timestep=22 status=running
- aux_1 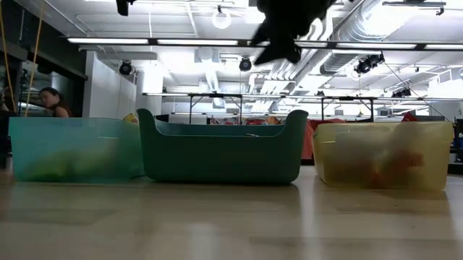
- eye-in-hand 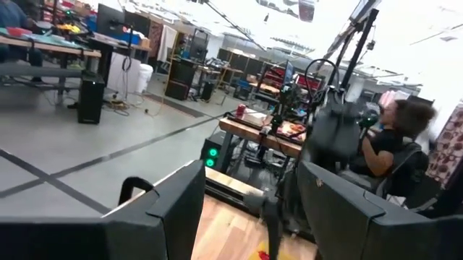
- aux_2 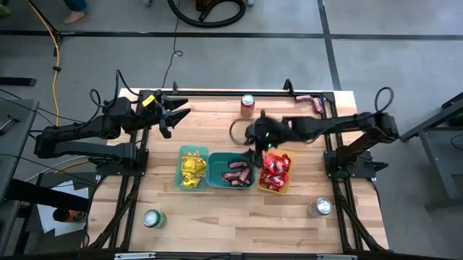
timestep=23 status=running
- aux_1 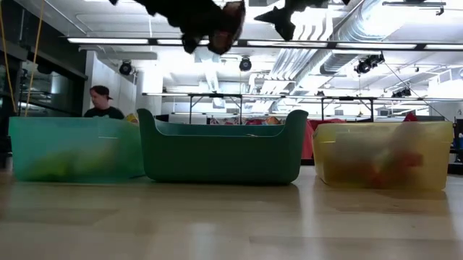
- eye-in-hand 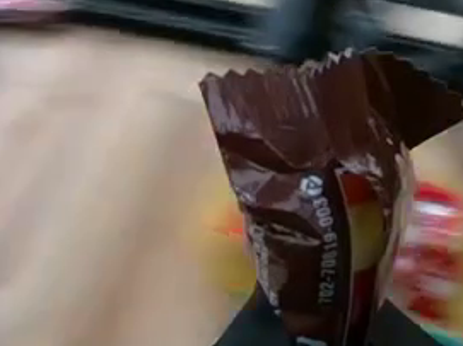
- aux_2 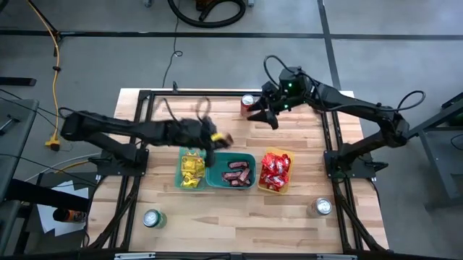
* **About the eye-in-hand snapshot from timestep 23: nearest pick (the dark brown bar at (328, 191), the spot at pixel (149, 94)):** dark brown bar at (328, 191)
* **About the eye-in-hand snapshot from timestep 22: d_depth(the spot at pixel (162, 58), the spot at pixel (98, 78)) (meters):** 2.4
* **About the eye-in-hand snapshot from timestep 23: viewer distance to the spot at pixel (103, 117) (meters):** 0.5
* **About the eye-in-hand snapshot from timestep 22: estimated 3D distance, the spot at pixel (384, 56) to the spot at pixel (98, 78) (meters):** 5.0
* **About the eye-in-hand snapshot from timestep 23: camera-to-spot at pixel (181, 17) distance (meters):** 0.6
